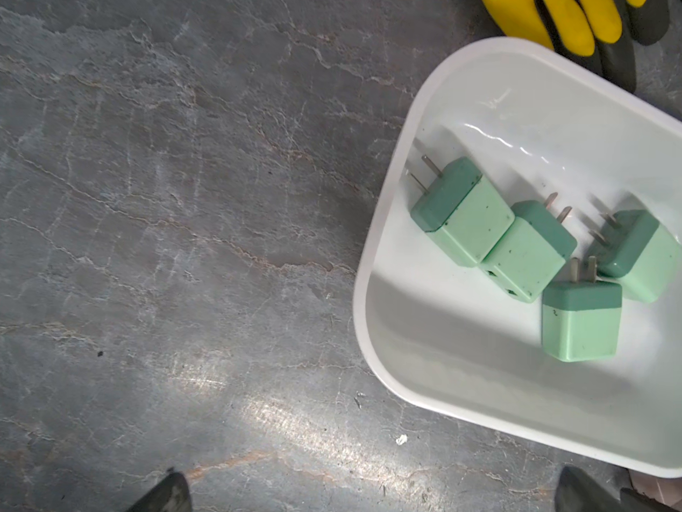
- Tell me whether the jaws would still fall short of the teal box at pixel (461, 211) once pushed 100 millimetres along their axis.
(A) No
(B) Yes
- (B) Yes
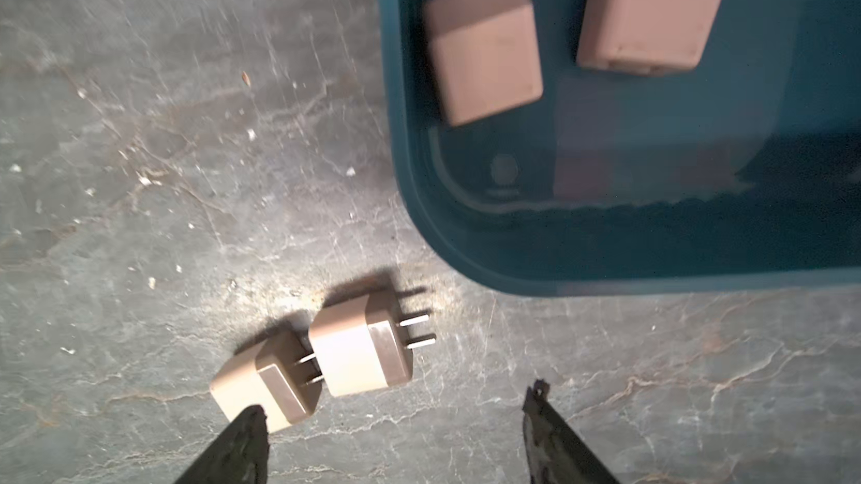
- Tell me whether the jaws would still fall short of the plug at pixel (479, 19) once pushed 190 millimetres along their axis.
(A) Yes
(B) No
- (B) No
